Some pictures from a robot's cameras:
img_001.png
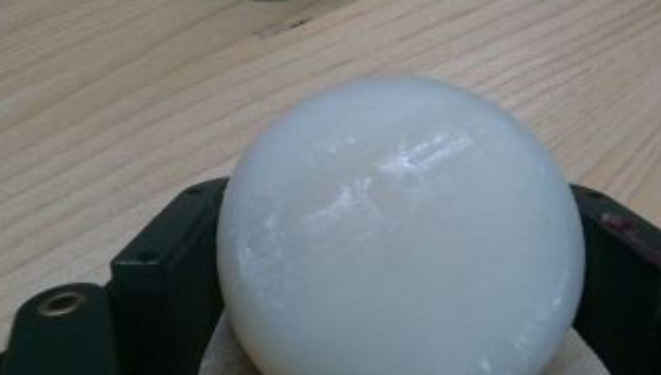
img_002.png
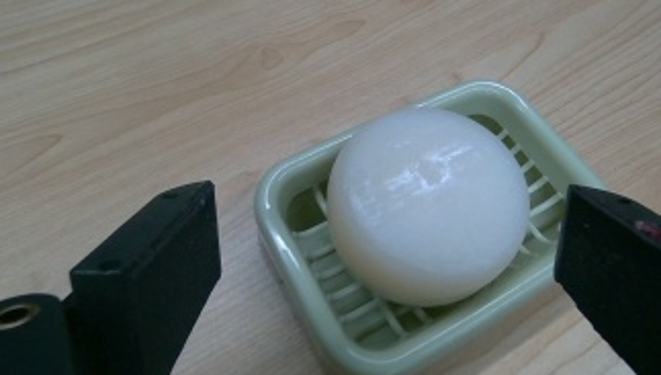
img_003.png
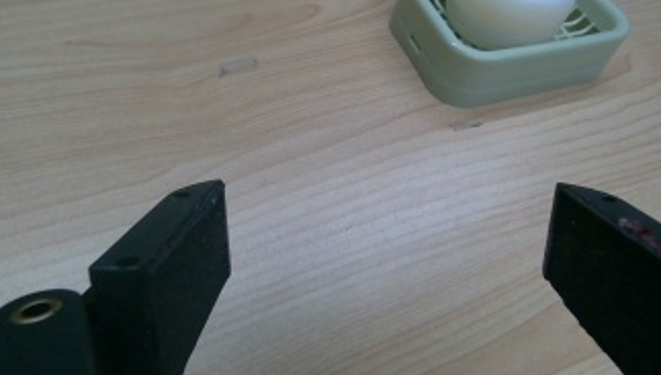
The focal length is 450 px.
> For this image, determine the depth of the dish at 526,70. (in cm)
23.2
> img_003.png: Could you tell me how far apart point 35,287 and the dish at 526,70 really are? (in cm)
24.5
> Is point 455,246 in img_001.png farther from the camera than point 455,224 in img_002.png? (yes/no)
no
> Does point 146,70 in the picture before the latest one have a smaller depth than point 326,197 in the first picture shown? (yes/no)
no
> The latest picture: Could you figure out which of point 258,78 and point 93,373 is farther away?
point 258,78
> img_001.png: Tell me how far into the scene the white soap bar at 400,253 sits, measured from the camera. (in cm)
7.0
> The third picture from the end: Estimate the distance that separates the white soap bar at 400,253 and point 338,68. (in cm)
8.1
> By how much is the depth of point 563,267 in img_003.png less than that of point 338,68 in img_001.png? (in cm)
4.5
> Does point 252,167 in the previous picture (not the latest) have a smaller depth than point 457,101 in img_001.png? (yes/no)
no
